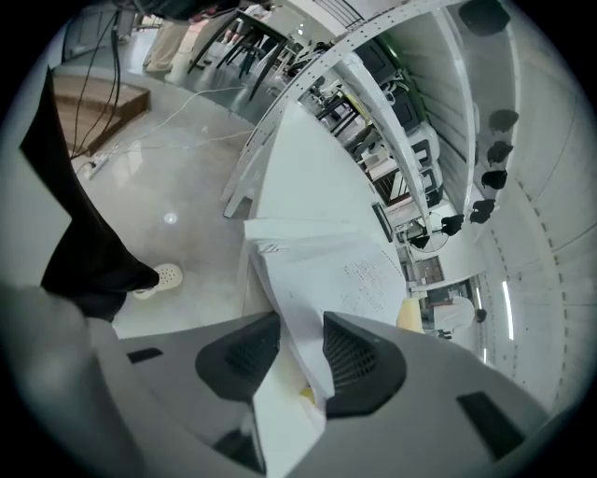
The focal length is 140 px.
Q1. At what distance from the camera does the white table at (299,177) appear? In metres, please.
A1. The white table at (299,177) sits about 0.216 metres away.

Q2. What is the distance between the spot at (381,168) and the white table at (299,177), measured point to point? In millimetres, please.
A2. approx 4238 millimetres

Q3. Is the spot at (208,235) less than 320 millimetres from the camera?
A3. no

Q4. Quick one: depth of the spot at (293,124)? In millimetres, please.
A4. Roughly 292 millimetres.

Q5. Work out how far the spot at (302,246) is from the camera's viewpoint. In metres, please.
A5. It's about 0.156 metres away.

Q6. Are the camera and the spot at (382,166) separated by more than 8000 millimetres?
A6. no

